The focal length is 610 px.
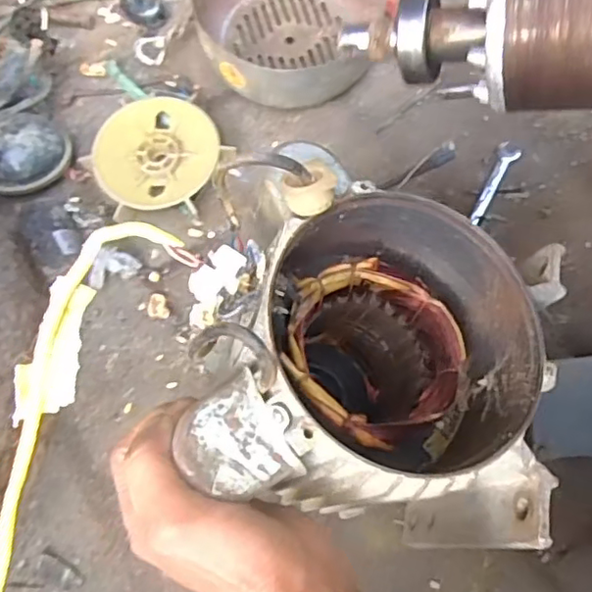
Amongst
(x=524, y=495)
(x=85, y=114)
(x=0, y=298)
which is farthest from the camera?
(x=85, y=114)

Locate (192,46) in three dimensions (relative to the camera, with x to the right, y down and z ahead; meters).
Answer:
(-0.105, -0.253, 0.614)

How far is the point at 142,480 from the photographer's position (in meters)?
0.269

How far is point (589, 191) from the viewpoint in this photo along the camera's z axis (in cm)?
55.0

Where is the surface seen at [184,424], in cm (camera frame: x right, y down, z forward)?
(-5.1, 5.8, 27.9)

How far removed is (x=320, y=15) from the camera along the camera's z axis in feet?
2.030

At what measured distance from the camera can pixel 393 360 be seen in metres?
0.416

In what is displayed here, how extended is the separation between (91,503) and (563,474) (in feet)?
1.211

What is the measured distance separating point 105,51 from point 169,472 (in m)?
0.506

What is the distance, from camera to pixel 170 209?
1.790 ft

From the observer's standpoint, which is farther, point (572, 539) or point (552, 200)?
point (552, 200)

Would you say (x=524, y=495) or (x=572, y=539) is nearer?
(x=524, y=495)

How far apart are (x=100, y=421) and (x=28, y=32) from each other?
350 millimetres

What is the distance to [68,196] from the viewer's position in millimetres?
572

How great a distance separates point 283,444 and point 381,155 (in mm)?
357

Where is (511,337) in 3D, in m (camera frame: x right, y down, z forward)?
(0.122, 0.024, 0.347)

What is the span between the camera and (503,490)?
12.85 inches

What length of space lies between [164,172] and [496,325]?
32.9 cm

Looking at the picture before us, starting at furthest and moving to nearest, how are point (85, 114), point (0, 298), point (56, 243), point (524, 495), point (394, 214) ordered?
point (85, 114), point (56, 243), point (0, 298), point (394, 214), point (524, 495)

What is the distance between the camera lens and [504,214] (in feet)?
1.794

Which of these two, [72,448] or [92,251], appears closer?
[92,251]

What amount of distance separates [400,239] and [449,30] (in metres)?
0.128

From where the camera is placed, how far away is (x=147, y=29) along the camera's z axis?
0.622 m
